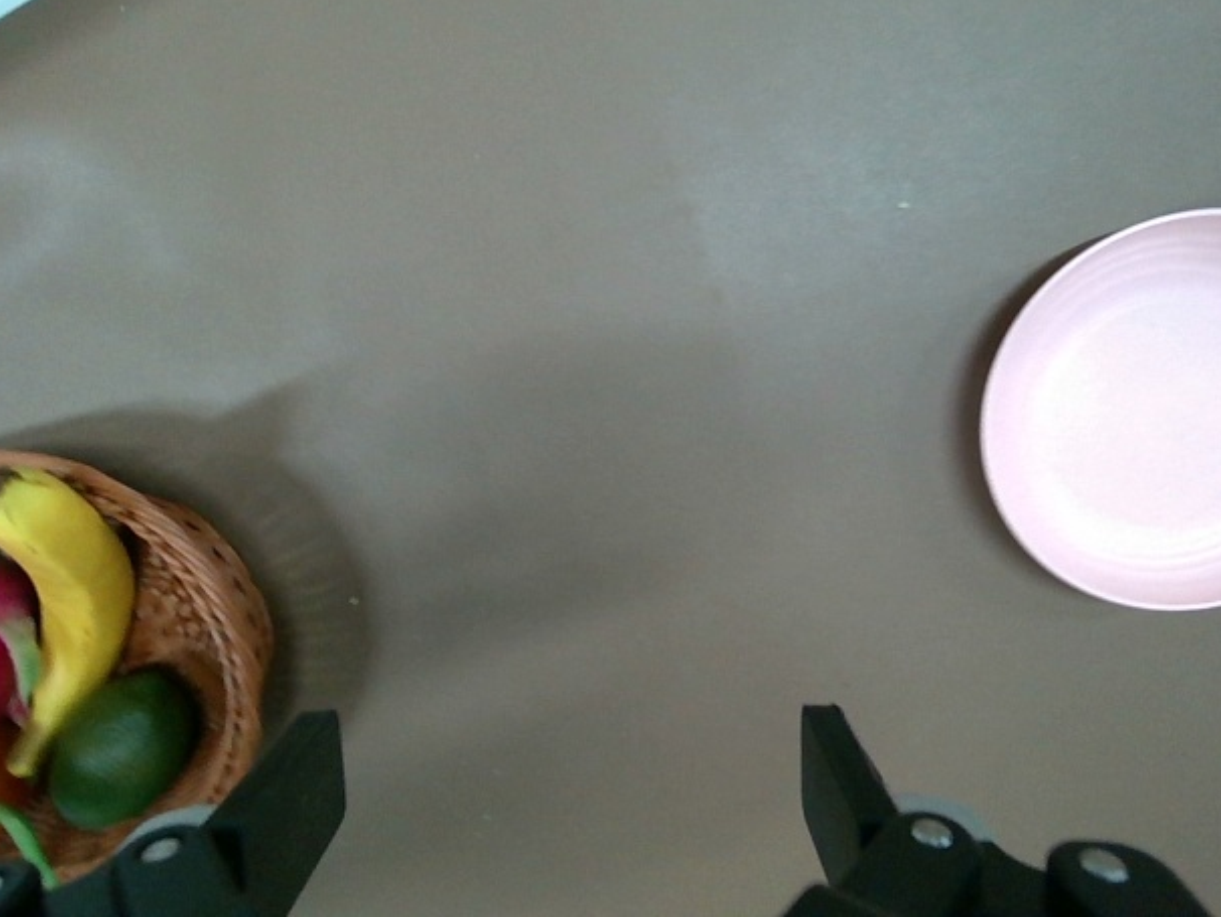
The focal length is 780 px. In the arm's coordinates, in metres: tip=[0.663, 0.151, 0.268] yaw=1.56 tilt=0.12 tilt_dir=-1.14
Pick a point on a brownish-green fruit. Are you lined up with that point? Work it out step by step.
Brownish-green fruit: pixel (127, 740)
Going straight down, the gripper lands at: (653, 463)
Offset right in the picture ≈ -0.278 m
Offset up in the picture ≈ -0.140 m
Picture right, in the arm's axes = (cos(yaw), sin(yaw)) = (cos(1.56), sin(1.56)) = (0.011, 1.000)
Picture up, in the arm's axes = (-sin(yaw), cos(yaw)) = (-1.000, 0.011)
Move = offset right × picture right + offset up × picture up = -0.278 × (0.011, 1.000) + (-0.140) × (-1.000, 0.011) = (0.137, -0.280) m
New position = tip + move = (0.663, 0.151) + (0.137, -0.280) = (0.800, -0.129) m
Distance to move = √(0.137² + (-0.280)²) = 0.312 m
Lined up (within 0.02 m)? 0.312 ≥ 0.02, so no
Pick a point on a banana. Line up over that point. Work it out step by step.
Banana: pixel (43, 525)
Going straight down, the gripper lands at: (653, 463)
Offset right in the picture ≈ -0.268 m
Offset up in the picture ≈ -0.008 m
Picture right, in the arm's axes = (cos(yaw), sin(yaw)) = (cos(1.56), sin(1.56)) = (0.011, 1.000)
Picture up, in the arm's axes = (-sin(yaw), cos(yaw)) = (-1.000, 0.011)
Move = offset right × picture right + offset up × picture up = -0.268 × (0.011, 1.000) + (-0.008) × (-1.000, 0.011) = (0.005, -0.268) m
New position = tip + move = (0.663, 0.151) + (0.005, -0.268) = (0.668, -0.117) m
Distance to move = √(0.005² + (-0.268)²) = 0.268 m
Lined up already (within 0.02 m)? 0.268 ≥ 0.02, so no
